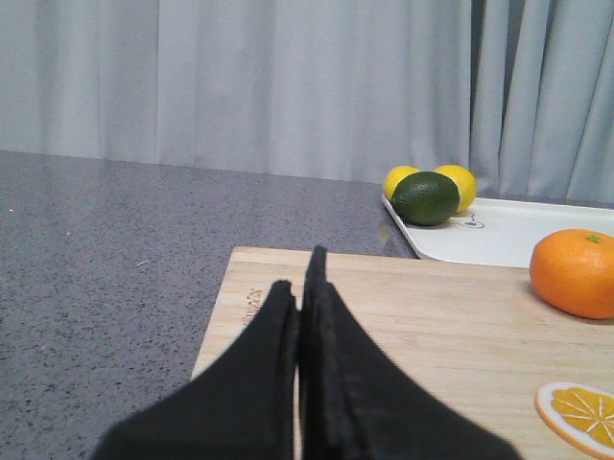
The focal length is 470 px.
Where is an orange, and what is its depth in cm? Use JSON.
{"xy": [572, 261], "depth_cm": 35.3}
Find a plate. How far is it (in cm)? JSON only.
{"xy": [497, 232], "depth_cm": 58.7}
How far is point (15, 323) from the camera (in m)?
0.310
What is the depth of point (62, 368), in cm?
27.0
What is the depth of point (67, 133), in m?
0.758
